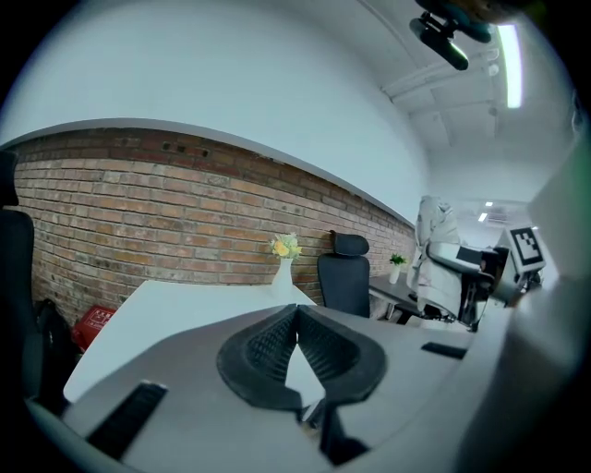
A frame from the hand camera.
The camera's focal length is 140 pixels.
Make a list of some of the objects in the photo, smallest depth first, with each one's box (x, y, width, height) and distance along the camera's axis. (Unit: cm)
white flower vase: [271, 258, 22, 39], 63.7 cm
black office chair: [318, 231, 52, 87], 84.2 cm
green potted plant: [389, 253, 18, 32], 110.9 cm
white flower vase: [389, 263, 12, 22], 113.5 cm

